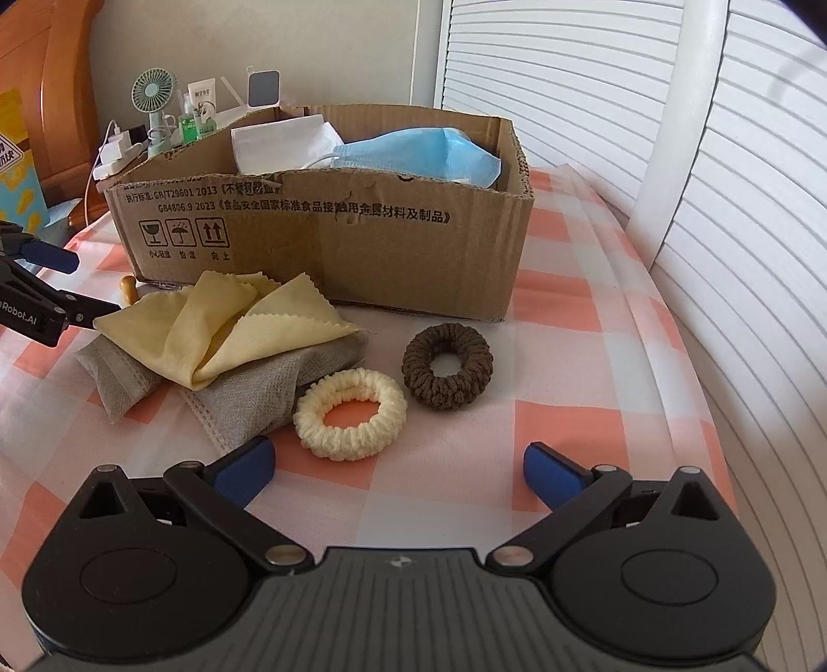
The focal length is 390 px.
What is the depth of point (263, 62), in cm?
70.8
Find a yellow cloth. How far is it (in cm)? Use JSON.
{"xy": [190, 334], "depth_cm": 15.7}
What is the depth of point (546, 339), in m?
0.202
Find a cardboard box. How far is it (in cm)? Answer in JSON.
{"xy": [374, 239], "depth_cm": 17.9}
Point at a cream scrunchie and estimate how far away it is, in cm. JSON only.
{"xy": [357, 442], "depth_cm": 14.6}
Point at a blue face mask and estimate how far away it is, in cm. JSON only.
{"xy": [426, 152], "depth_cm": 27.9}
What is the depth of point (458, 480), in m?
0.147
